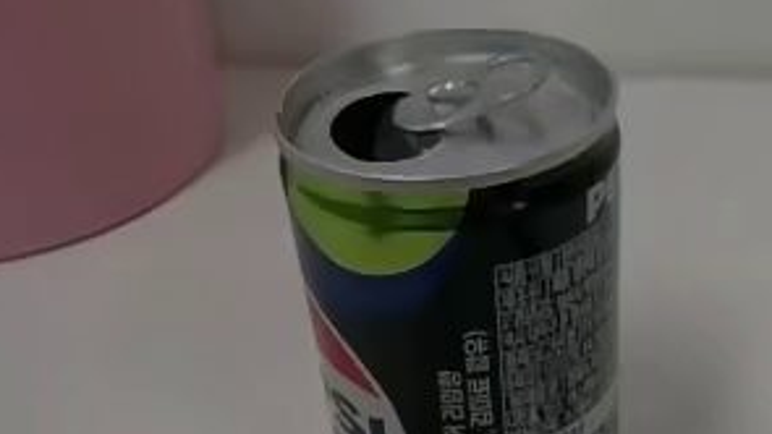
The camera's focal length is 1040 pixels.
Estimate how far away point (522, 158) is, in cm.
13.9
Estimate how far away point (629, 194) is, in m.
0.323
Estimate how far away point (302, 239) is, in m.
0.153
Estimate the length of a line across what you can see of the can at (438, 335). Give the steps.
Actual size ~ 4.9 cm
Edges: (315, 335), (616, 335)
Size in the image = 616 - 315 = 301 px
